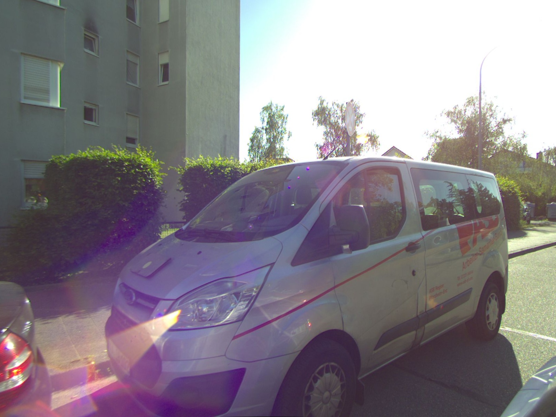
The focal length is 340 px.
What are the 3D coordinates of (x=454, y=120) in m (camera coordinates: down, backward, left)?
(-9.61, -39.75, -19.98)

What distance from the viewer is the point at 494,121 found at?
3822 centimetres

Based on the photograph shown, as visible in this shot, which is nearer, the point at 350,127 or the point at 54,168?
the point at 350,127

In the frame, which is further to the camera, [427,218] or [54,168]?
[54,168]

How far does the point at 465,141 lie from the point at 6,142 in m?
40.8

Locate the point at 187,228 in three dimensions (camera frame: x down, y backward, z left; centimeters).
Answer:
(18, -325, 86)

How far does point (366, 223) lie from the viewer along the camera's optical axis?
10.4 ft

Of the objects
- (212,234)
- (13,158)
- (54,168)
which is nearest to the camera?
(212,234)

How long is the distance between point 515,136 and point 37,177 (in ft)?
134

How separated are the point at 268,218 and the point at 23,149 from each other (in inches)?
366

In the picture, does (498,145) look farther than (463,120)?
No

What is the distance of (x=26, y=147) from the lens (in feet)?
29.4

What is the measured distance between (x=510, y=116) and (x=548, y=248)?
30522 millimetres

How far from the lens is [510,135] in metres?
35.9

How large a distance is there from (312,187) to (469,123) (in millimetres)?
40227

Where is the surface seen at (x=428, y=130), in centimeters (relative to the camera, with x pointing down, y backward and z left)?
(-910, -4213, -1807)

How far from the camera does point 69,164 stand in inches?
265

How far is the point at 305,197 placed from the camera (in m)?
2.51

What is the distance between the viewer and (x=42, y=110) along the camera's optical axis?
9164 mm

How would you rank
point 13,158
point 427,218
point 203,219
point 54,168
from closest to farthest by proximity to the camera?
point 427,218, point 203,219, point 54,168, point 13,158

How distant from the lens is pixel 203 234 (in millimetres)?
2782

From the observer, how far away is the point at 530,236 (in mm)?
15511

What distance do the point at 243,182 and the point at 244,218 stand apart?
70cm
